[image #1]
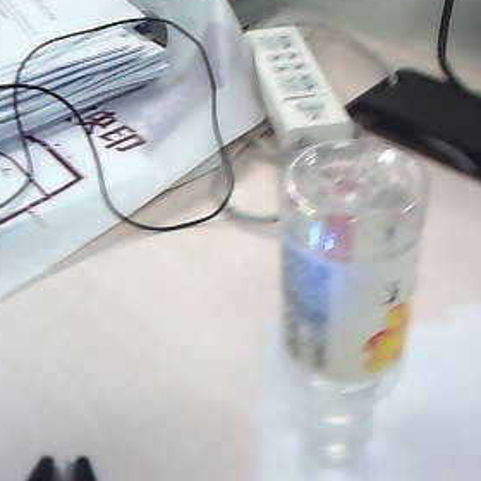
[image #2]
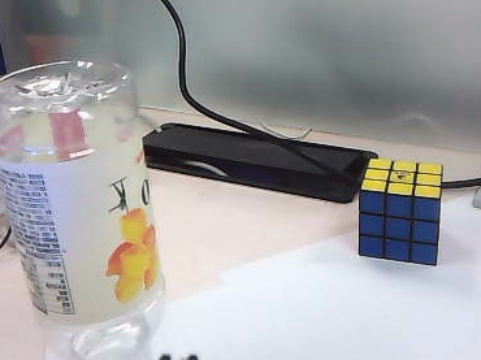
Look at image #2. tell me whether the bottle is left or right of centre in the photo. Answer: Left
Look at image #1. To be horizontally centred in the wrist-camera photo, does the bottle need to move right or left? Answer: Left
